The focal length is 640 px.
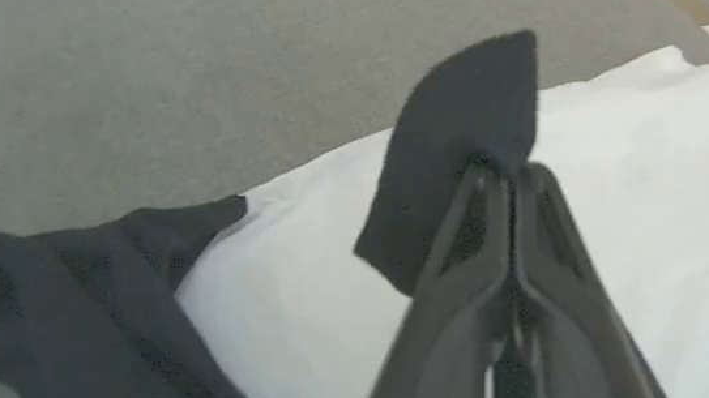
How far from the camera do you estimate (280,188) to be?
327 millimetres

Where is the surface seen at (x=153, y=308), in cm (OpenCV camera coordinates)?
(-7.6, 4.2, 27.6)

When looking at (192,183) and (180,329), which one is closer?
(180,329)

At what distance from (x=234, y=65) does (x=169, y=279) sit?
5.72 inches

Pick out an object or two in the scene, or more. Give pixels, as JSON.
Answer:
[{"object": "black sleeve", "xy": [462, 122]}]

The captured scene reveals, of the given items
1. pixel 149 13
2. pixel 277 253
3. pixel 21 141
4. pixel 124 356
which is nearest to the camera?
pixel 124 356

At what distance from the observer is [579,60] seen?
39.7cm

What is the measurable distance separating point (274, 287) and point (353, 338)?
0.042 m

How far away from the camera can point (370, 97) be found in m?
0.367

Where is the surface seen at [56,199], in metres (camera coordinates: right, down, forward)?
(-0.140, -0.002, 0.341)

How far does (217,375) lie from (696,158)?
26.9 centimetres

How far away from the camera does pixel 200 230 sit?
1.013 ft

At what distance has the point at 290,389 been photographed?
0.269m

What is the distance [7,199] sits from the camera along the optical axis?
34.3 centimetres

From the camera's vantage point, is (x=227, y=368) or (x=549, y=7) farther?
(x=549, y=7)

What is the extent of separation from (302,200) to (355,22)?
0.488 feet

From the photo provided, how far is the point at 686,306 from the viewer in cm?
28.2

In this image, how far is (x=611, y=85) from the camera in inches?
14.49
